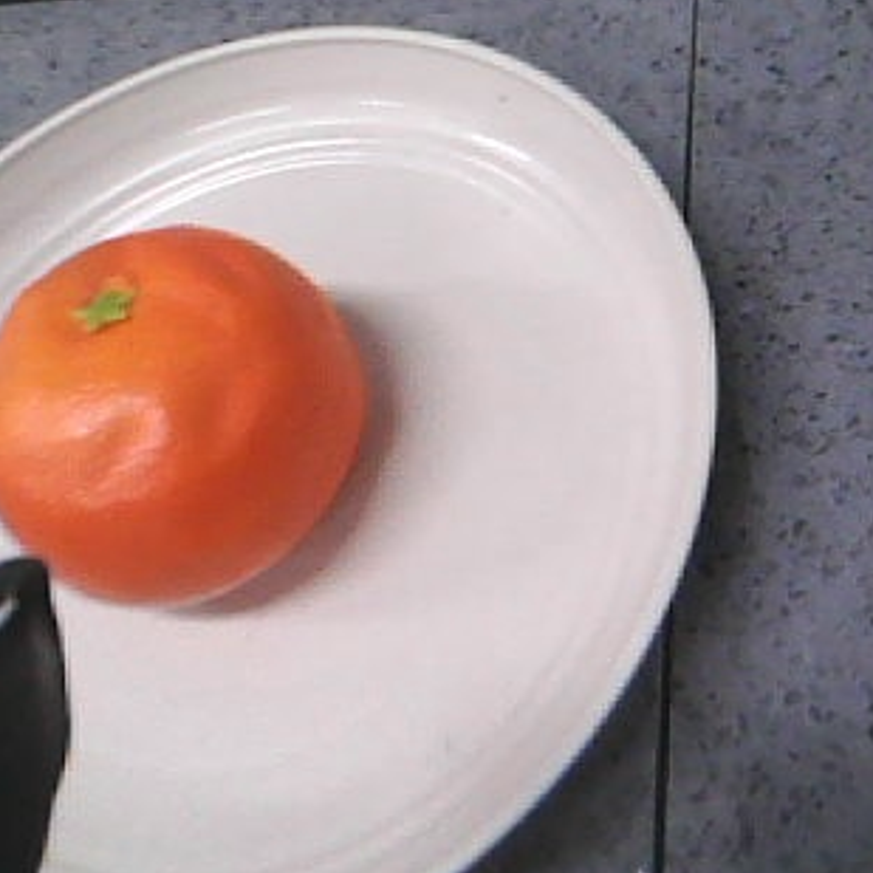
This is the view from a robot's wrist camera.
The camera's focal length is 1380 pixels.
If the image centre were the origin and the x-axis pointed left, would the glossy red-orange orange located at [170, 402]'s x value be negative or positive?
positive
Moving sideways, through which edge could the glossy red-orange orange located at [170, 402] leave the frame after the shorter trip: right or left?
left
